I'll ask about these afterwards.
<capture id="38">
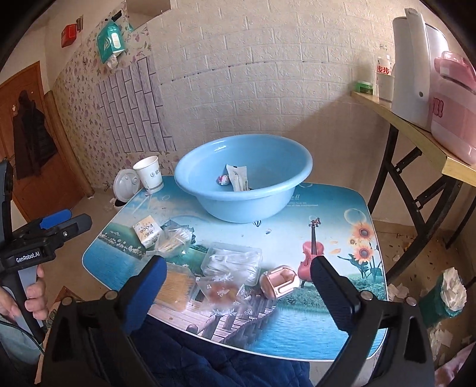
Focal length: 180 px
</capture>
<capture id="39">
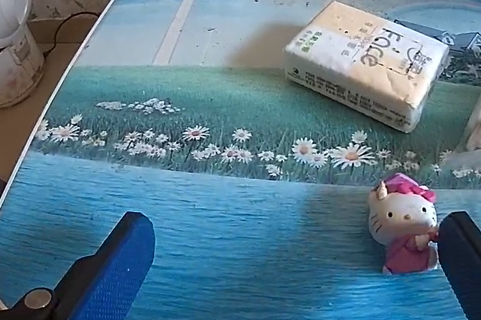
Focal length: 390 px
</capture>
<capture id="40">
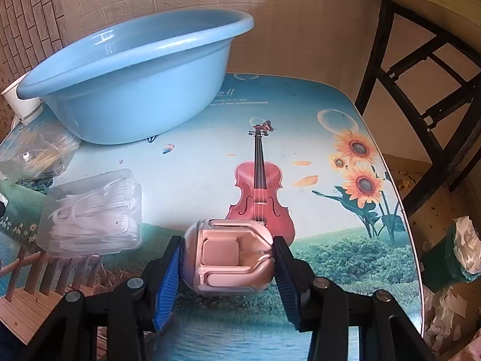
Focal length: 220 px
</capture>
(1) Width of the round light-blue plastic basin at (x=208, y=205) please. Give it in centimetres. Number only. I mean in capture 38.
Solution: 21.1
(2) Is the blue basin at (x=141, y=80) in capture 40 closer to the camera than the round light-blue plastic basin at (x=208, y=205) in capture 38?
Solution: Yep.
